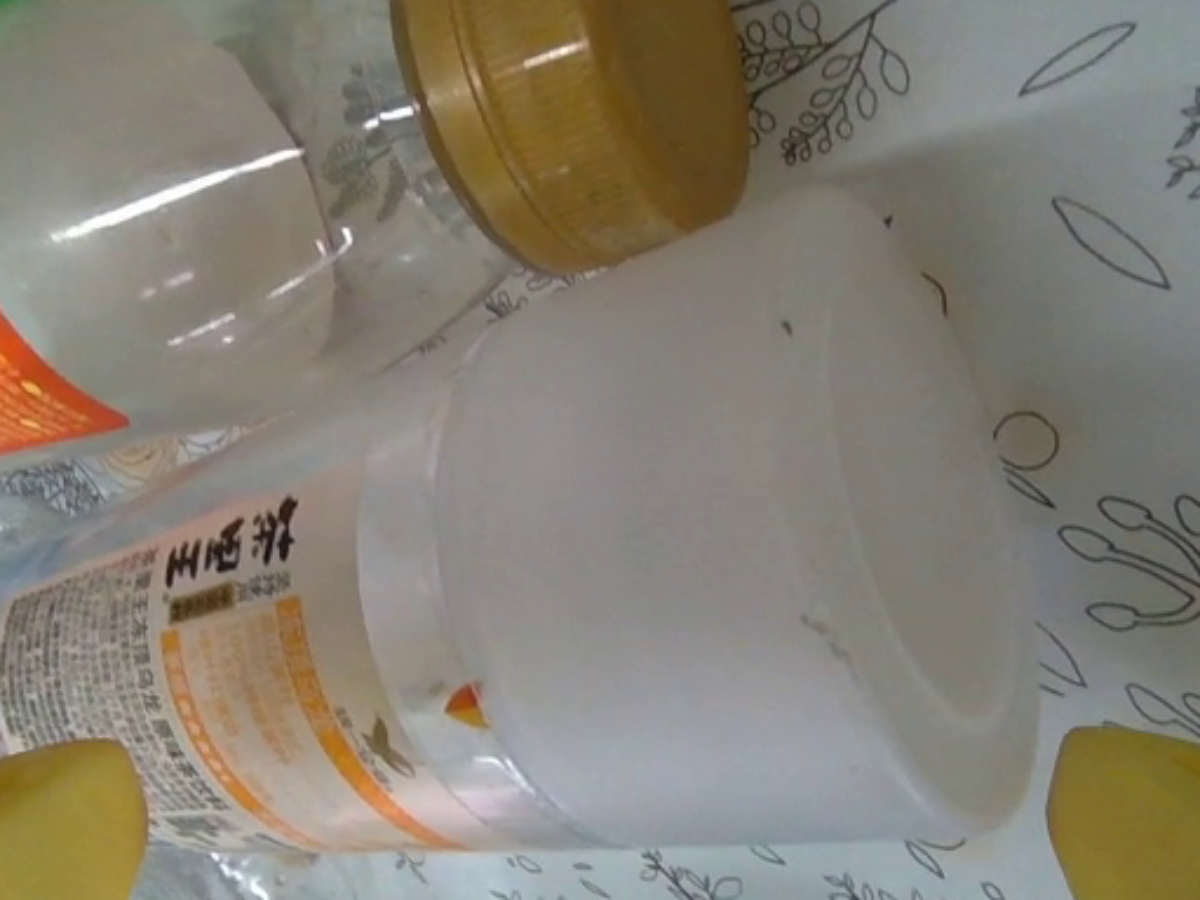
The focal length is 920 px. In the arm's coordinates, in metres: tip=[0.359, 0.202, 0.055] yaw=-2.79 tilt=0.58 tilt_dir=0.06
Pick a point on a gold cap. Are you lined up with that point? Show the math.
Gold cap: pixel (562, 59)
Where the gripper would land: (598, 781)
Offset right in the image ≈ 0.000 m
Offset up in the image ≈ 0.068 m
Image right, in the arm's axes = (cos(yaw), sin(yaw)) = (cos(-2.79), sin(-2.79)) = (-0.939, -0.344)
Image up, in the arm's axes = (-sin(yaw), cos(yaw)) = (0.344, -0.939)
Move = offset right × image right + offset up × image up = 0.000 × (-0.939, -0.344) + 0.068 × (0.344, -0.939) = (0.023, -0.064) m
Goal = tip + move = (0.359, 0.202) + (0.023, -0.064) = (0.382, 0.138) m
Distance to move = √(0.023² + (-0.064)²) = 0.068 m
Lined up (within 0.02 m)? 0.068 ≥ 0.02, so no
